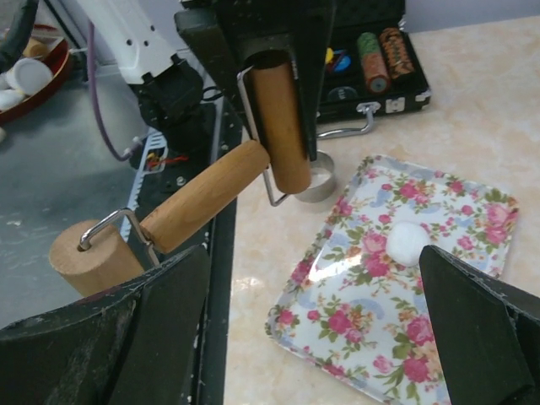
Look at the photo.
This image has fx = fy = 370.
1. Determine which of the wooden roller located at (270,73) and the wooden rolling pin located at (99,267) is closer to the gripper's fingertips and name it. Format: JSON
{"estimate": "wooden rolling pin"}
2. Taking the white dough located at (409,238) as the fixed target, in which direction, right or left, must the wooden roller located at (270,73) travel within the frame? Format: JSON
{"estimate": "right"}
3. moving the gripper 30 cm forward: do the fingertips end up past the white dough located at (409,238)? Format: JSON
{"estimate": true}
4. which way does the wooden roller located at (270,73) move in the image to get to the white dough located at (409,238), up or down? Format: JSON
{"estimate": "down"}
